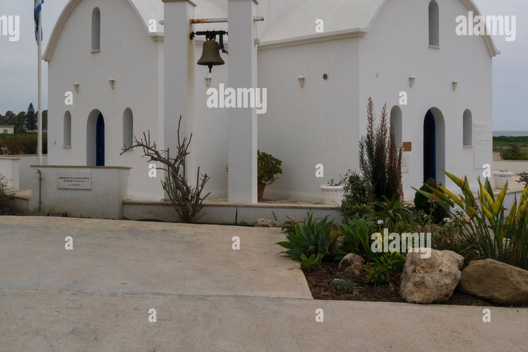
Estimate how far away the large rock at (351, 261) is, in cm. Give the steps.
Edges: (338, 267), (363, 259)
Physical size ≈ 34.1 cm
Apparent size = √((363 − 338)² + (267 − 259)²) = 26 px
Focal length ≈ 590 px
Depth = focal length × physical size / apparent size = 590 × 34.1 / 26 = 773.8 cm
